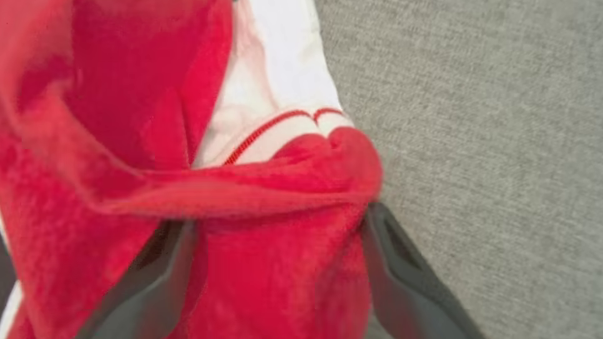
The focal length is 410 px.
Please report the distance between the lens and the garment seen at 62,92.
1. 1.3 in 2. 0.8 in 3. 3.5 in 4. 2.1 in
3.
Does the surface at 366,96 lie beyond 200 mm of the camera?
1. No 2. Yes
1.
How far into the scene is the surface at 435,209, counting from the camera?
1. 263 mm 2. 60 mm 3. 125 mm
3.
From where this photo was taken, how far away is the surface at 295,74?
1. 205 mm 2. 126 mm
2.
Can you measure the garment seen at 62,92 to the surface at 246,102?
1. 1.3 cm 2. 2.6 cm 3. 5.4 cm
3.
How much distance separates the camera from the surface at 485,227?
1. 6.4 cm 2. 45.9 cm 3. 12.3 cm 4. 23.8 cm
3.
